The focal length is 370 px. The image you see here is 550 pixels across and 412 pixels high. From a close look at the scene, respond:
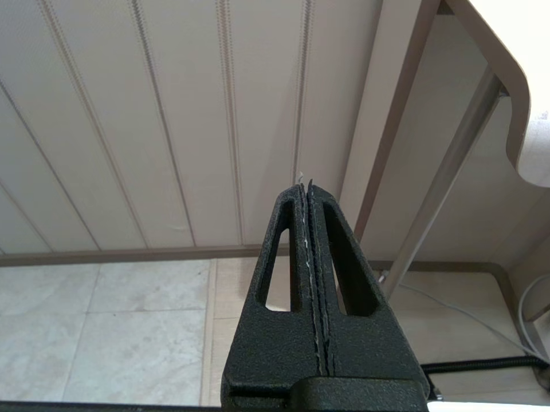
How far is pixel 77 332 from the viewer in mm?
908

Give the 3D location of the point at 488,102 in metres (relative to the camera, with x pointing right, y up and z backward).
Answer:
(0.175, 0.085, -0.308)

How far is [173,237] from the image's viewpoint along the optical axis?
975 millimetres

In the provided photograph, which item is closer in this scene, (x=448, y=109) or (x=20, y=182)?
(x=448, y=109)

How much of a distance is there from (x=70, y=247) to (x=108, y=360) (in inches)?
12.85

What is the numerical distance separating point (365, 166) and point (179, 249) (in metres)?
0.589

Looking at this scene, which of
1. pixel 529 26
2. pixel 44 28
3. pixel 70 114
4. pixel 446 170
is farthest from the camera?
pixel 70 114

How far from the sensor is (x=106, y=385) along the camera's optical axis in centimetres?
82.5

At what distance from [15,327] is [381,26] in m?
1.058

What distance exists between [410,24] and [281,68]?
0.269 meters

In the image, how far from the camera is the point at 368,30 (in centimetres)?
58.8

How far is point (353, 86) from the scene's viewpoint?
66.2 cm

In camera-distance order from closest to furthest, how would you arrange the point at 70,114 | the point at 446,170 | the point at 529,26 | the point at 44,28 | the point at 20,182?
the point at 529,26 < the point at 446,170 < the point at 44,28 < the point at 70,114 < the point at 20,182

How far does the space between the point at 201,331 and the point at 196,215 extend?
0.281 m

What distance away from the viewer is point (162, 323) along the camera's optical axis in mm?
913

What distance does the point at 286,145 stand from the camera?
758 mm

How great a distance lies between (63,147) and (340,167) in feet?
1.864

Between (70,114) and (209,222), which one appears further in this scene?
(209,222)

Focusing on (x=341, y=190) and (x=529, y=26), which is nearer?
(x=529, y=26)

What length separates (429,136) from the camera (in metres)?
0.660

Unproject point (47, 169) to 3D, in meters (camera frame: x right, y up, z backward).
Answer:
(-0.483, 0.078, -0.784)

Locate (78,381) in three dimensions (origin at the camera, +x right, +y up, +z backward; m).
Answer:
(-0.449, -0.402, -0.835)

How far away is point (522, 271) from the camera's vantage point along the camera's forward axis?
95.9 centimetres
